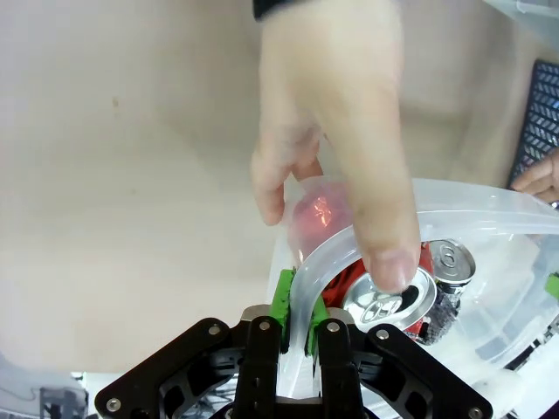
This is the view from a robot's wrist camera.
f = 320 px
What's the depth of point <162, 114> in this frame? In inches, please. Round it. 10
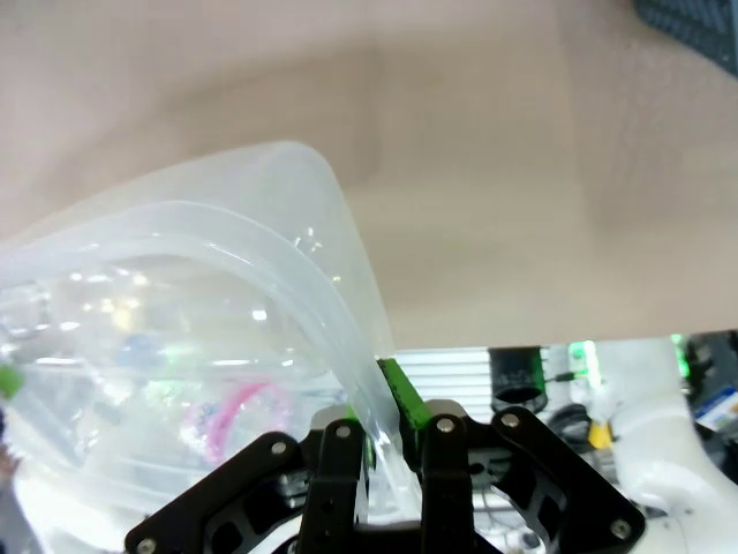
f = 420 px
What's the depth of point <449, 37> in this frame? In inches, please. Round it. 9
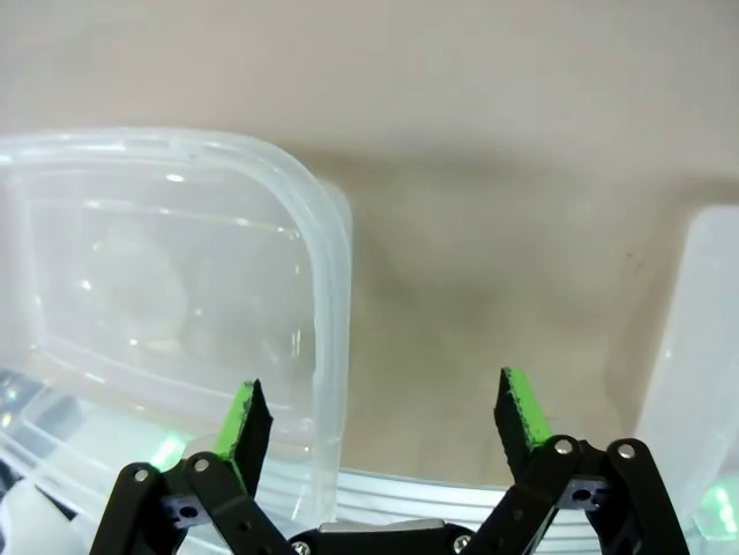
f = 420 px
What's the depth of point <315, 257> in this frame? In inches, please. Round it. 8
